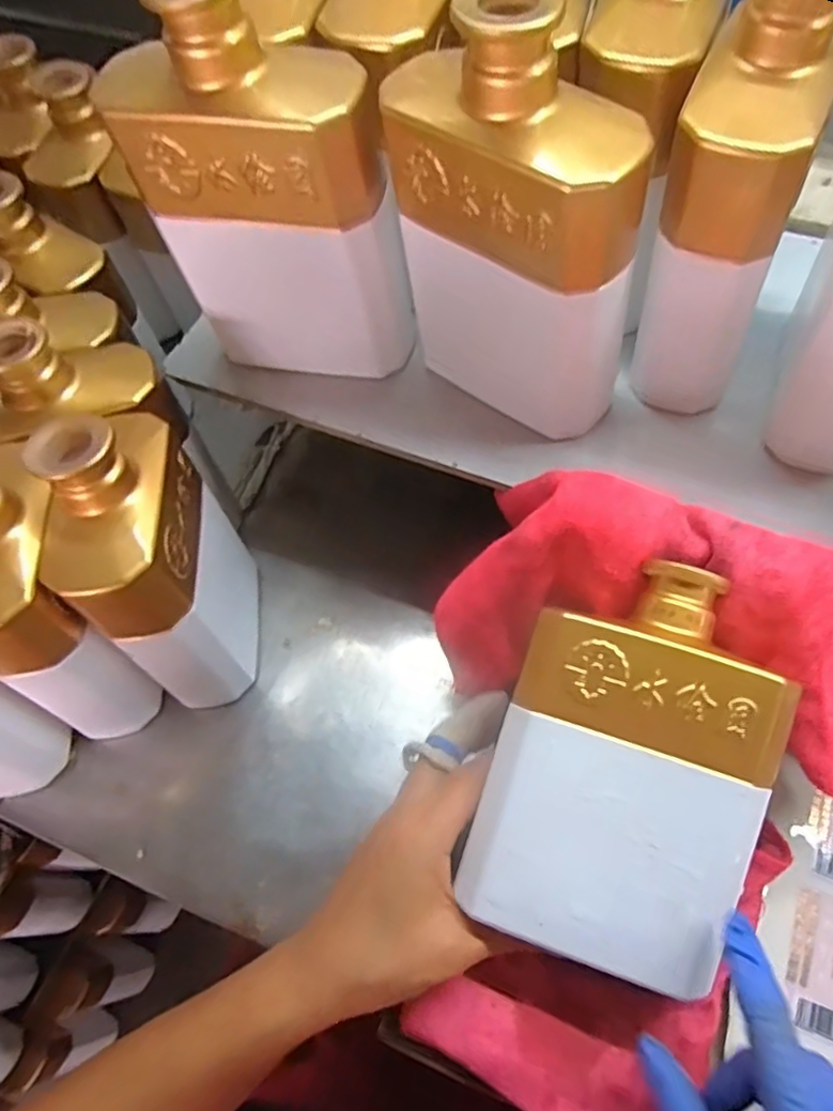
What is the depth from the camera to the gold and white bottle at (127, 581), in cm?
35.5
